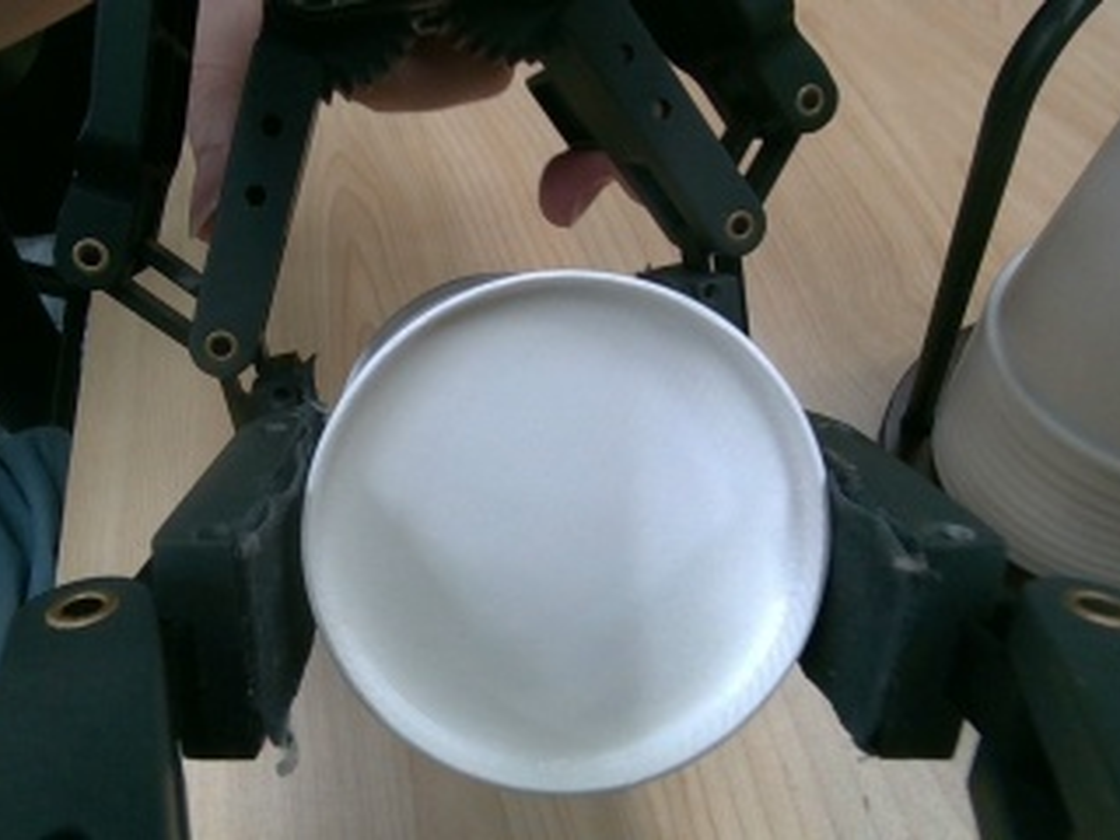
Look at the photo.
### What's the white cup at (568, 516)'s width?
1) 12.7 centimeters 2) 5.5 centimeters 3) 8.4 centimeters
2) 5.5 centimeters

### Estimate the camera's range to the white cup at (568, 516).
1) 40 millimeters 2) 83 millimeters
2) 83 millimeters

